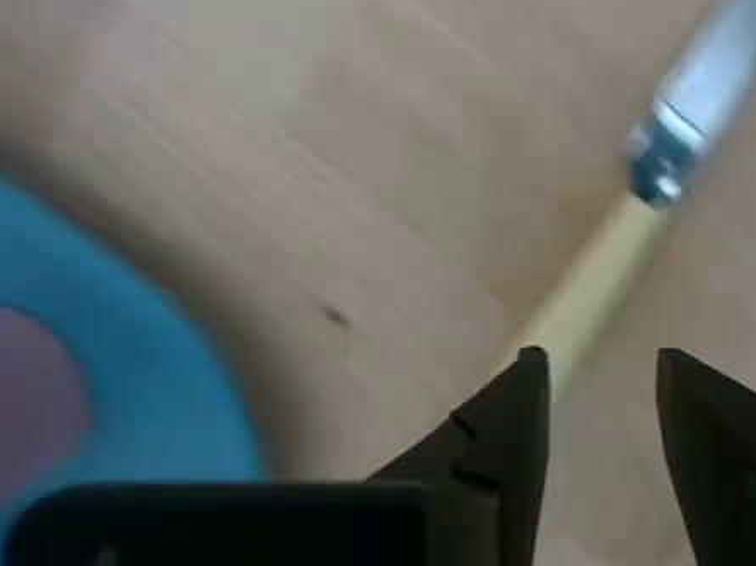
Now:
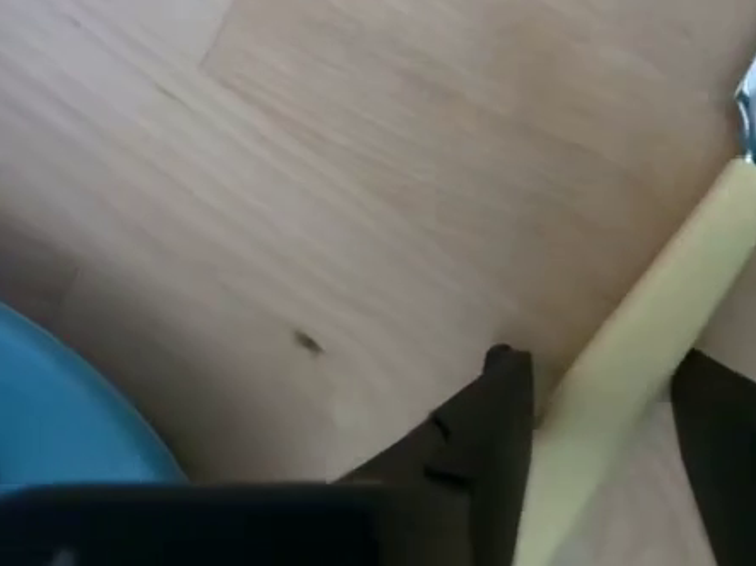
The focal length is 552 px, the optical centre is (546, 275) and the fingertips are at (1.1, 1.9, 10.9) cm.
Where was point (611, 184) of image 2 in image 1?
[545, 211]
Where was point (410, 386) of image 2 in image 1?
[406, 350]
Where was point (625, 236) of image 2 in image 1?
[555, 243]
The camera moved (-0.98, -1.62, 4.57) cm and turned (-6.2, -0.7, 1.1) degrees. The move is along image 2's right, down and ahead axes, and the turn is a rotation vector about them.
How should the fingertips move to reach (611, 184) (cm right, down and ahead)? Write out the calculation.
In image 1: (545, 211)
Lens distortion: small
Without the rotation = (545, 211) rotated by (6.2, 0.7, -1.1) degrees = (550, 149)
Shift in x = 550 - 611 = -61 px
Pixels from centre = 550 - 546 = 4 px
Depth = (focal length * move right - pixels from centre * move ahead) / shift = (552 * (-0.98) - 4 * 4.57) / (-61) = (-540.96 - 18.28) / (-61) = -559.24 / (-61) = 9.2 cm
Right of the camera = (x - centre x) * depth / focal length = (611 - 546) * 9.2 / 552 = 1.1 cm
Down from the camera = (y - centre y) * depth / focal length = (184 - 275) * 9.2 / 552 = -1.5 cm
From the fingertips = (right, down, depth) - fingertips = (1.1, -1.5, 9.2) - (1.1, 1.9, 10.9) = (0.0, -3.4, -1.7) cm
Between the fingers? no
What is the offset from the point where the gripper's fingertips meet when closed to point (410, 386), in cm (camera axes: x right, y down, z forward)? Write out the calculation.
In image 1: (406, 350)
Lens distortion: small
Without the rotation = (406, 350) rotated by (6.2, 0.7, -1.1) degrees = (415, 292)
Shift in y = 292 - 386 = -94 px
Pixels from centre = 292 - 275 = 17 px
Depth = (focal length * move down - pixels from centre * move ahead) / shift = (552 * (-1.62) - 17 * 4.57) / (-94) = (-894.24 - 77.69) / (-94) = -971.93 / (-94) = 10.3 cm
Right of the camera = (x - centre x) * depth / focal length = (410 - 546) * 10.3 / 552 = -2.5 cm
Down from the camera = (y - centre y) * depth / focal length = (386 - 275) * 10.3 / 552 = 2.1 cm
From the fingertips = (right, down, depth) - fingertips = (-2.5, 2.1, 10.3) - (1.1, 1.9, 10.9) = (-3.6, 0.2, -0.6) cm
Between the fingers? maybe
